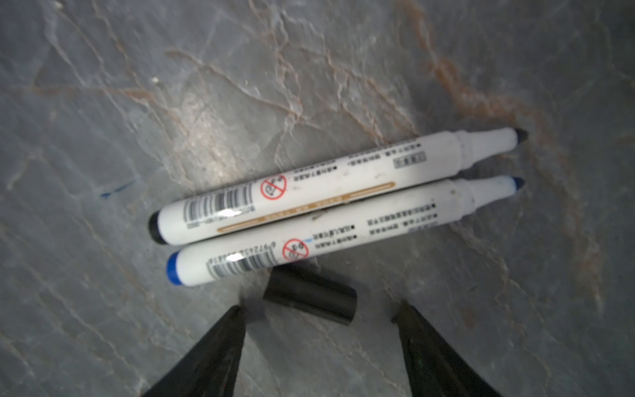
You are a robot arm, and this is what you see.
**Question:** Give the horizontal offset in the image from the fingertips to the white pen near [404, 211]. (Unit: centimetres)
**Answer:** right by 2.8

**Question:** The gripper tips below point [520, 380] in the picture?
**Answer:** no

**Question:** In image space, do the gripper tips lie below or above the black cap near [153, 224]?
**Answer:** below

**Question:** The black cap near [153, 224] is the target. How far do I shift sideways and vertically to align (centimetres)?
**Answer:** left by 5.4 / up by 4.6

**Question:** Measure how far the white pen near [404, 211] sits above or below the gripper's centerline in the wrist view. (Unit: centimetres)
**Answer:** up by 5.0

